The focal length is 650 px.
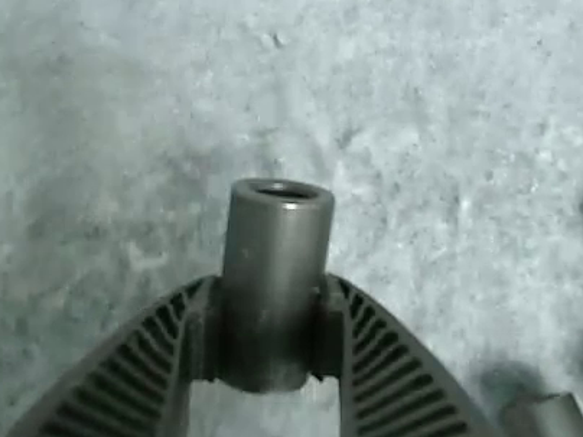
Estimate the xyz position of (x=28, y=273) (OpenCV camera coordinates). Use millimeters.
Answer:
(-68, 14, 171)

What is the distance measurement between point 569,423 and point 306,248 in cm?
7.3

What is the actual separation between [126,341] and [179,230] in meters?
0.074

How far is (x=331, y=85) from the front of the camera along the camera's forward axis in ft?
0.587

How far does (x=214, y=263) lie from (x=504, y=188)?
0.252 feet

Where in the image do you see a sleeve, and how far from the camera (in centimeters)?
[276,258], 10.7 centimeters

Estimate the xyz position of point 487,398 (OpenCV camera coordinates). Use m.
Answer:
(0.045, 0.042, 0.154)

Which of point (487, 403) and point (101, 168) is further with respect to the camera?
point (101, 168)

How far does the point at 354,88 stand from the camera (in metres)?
0.178

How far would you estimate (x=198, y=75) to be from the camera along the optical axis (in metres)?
0.183

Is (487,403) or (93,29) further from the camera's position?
(93,29)

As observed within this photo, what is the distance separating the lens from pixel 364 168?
0.171 metres

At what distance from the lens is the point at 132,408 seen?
90 mm

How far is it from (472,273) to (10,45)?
146 mm

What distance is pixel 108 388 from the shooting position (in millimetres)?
92

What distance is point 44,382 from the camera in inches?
6.42

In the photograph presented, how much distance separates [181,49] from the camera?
18.6 cm
